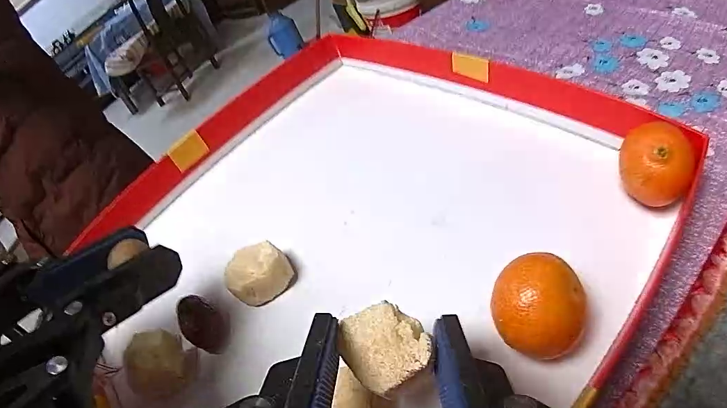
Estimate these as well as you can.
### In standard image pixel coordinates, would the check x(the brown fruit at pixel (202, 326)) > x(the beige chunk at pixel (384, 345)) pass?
no

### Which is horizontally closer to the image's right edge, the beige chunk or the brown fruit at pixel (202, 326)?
the beige chunk

